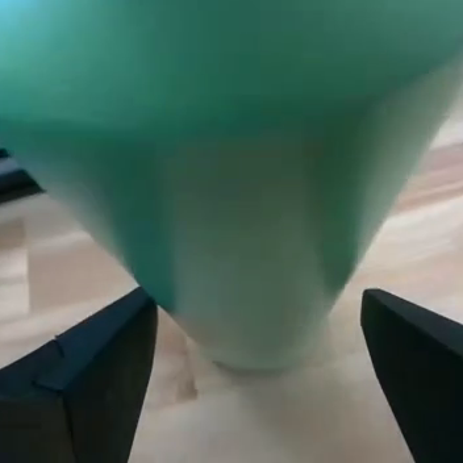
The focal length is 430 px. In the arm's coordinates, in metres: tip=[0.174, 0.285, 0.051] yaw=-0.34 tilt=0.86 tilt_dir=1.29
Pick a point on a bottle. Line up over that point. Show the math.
Bottle: pixel (232, 161)
Going straight down, the gripper lands at: (261, 304)
Error right in the picture ≈ -0.003 m
Error up in the picture ≈ -0.013 m, after correcting for the viewing angle (in raw pixels, the point is above the landing spot)
Picture right, in the arm's axes = (cos(yaw), sin(yaw)) = (cos(-0.34), sin(-0.34)) = (0.943, -0.333)
Picture up, in the arm's axes = (-sin(yaw), cos(yaw)) = (0.333, 0.943)
Move = error right × picture right + error up × picture up = -0.003 × (0.943, -0.333) + (-0.013) × (0.333, 0.943) = (-0.007, -0.011) m
New position = tip + move = (0.174, 0.285) + (-0.007, -0.011) = (0.167, 0.274) m
Length of the move = √((-0.007)² + (-0.011)²) = 0.013 m
Already lined up (within 0.02 m)? 0.013 < 0.02, so yes
